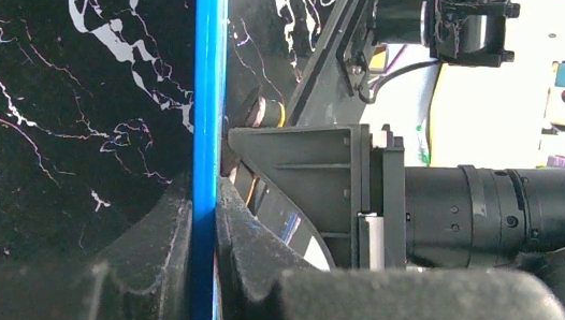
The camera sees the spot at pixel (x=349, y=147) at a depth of 274 millimeters.
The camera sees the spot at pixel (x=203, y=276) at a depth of 111 millimeters.
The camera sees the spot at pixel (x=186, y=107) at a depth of 289 millimeters.
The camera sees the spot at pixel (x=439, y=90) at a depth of 915 millimeters.
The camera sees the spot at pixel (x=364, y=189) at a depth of 264 millimeters.
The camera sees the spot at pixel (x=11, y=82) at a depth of 180 millimeters.
